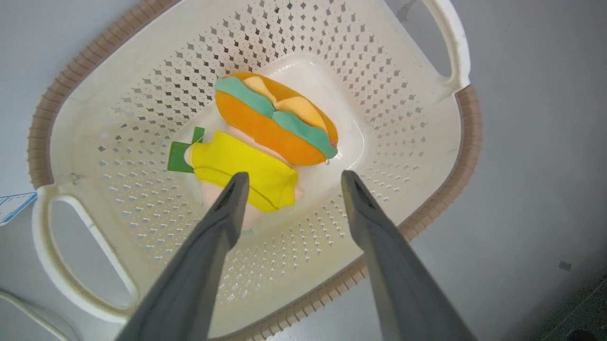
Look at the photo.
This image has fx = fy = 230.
> Please tell me whether the spot at pixel (119,32) or the spot at pixel (361,81) is farther from the camera. Use a full sentence.
Of the spot at pixel (119,32) and the spot at pixel (361,81), the more distant from the viewpoint is the spot at pixel (361,81).
> If I drew a straight line from the spot at pixel (178,104) to the spot at pixel (338,236), how long would it be? A rough figure will do. Use a full sentence.
As the crow flies, the spot at pixel (178,104) to the spot at pixel (338,236) is 23 cm.
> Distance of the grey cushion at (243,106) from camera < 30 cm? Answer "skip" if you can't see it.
skip
